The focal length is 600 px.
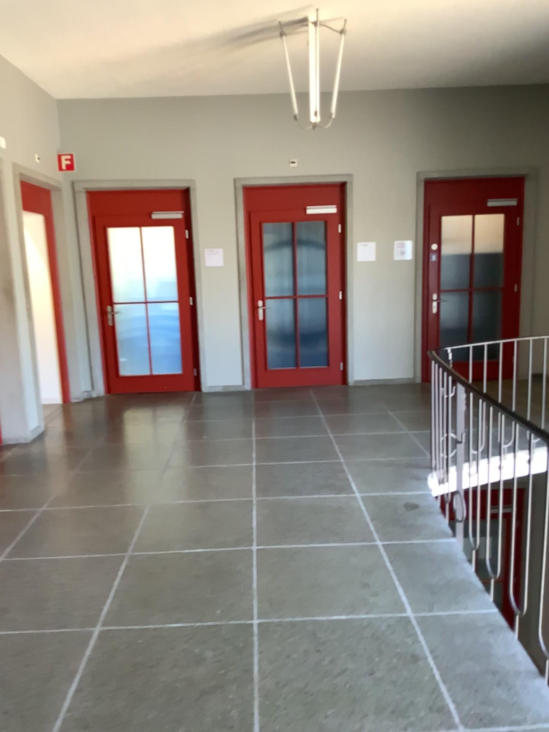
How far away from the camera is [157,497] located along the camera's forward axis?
4.02 meters

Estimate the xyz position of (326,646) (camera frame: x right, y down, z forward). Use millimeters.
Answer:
(214, 1169, 2439)

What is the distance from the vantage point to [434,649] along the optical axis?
2.41 m

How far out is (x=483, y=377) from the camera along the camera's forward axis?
4590mm

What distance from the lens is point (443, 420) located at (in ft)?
11.4

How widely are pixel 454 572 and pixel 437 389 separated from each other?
1.08 meters

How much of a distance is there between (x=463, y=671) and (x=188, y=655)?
42.0 inches

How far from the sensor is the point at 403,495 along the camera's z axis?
392cm

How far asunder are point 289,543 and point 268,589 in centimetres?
48

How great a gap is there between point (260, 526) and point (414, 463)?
147 centimetres

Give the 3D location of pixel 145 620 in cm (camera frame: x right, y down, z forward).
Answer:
(-56, 116, 265)

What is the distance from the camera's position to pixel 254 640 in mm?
2482

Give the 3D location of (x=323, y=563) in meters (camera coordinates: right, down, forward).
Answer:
(0.26, 1.06, 3.11)

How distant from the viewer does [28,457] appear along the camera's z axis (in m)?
4.88

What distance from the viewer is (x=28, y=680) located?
228cm

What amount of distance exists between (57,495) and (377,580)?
231 cm

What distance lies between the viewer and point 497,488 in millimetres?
2695
